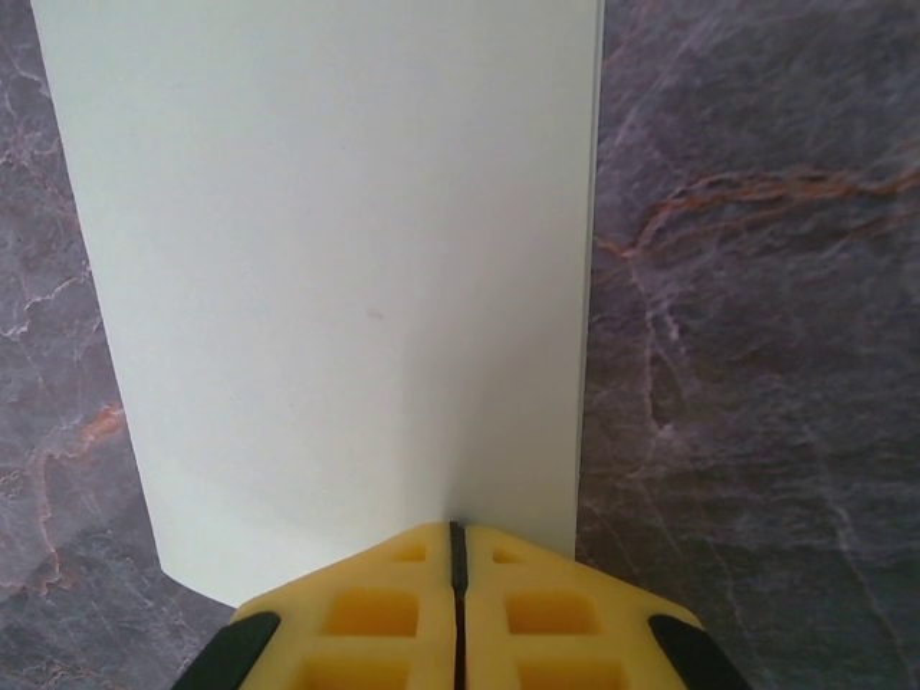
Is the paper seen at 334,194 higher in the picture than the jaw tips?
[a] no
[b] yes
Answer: b
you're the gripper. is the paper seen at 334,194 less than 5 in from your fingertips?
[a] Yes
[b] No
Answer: a
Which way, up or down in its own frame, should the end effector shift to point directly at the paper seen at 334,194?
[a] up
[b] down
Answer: a
